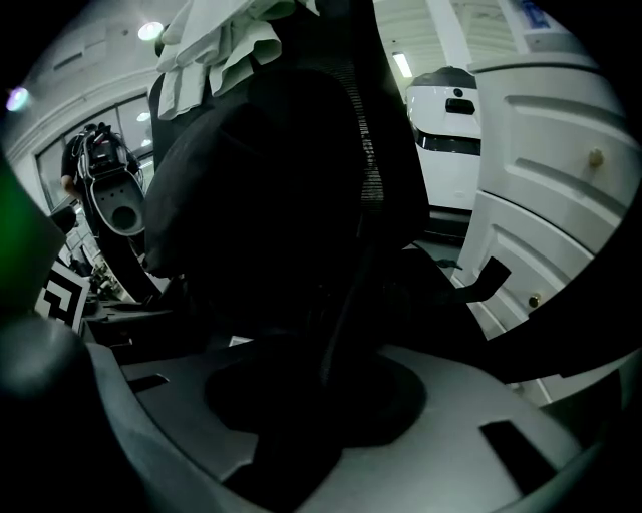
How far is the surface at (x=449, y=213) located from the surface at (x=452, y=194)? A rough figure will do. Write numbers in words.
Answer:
five inches
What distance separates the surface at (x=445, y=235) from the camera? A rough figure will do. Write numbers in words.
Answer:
thirty-one inches
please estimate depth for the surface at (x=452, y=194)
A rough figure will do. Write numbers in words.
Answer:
twenty-six inches
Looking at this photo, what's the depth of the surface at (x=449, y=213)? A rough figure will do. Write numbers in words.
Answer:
twenty-nine inches
